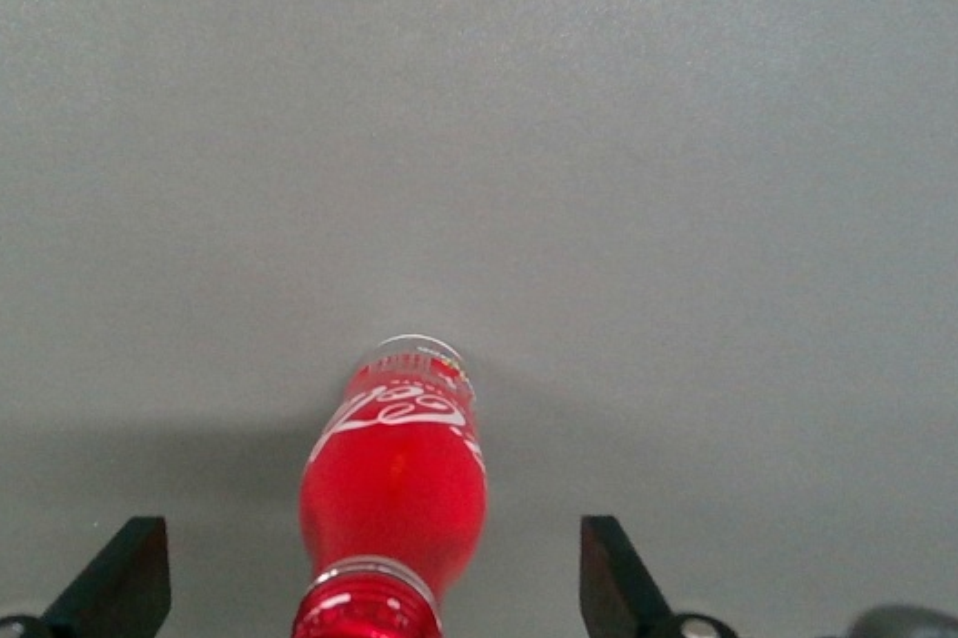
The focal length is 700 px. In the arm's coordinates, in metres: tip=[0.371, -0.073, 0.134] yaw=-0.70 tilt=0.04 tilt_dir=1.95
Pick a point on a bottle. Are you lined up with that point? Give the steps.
Bottle: at (395, 478)
Spot straight below the gripper: (366, 530)
Error right in the picture ≈ 0.005 m
Error up in the picture ≈ 0.006 m
Picture right, in the arm's axes = (cos(yaw), sin(yaw)) = (cos(-0.70), sin(-0.70)) = (0.765, -0.644)
Picture up, in the arm's axes = (-sin(yaw), cos(yaw)) = (0.644, 0.765)
Move = error right * picture right + error up * picture up = 0.005 * (0.765, -0.644) + 0.006 * (0.644, 0.765) = (0.008, 0.001) m
New position = tip + move = (0.371, -0.073) + (0.008, 0.001) = (0.379, -0.072) m
Distance to move = sqrt(0.008^2 + 0.001^2) = 0.008 m
Lined up (within 0.02 m)? 0.008 < 0.02, so yes
